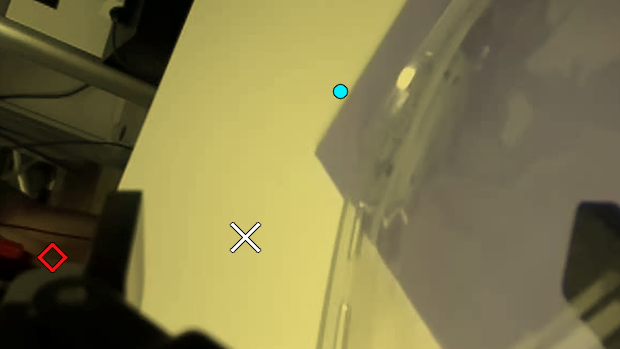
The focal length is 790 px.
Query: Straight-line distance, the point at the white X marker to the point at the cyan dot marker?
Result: Around 0.10 meters.
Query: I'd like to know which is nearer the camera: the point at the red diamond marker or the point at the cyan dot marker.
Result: The point at the cyan dot marker.
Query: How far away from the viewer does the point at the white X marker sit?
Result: Around 0.43 meters.
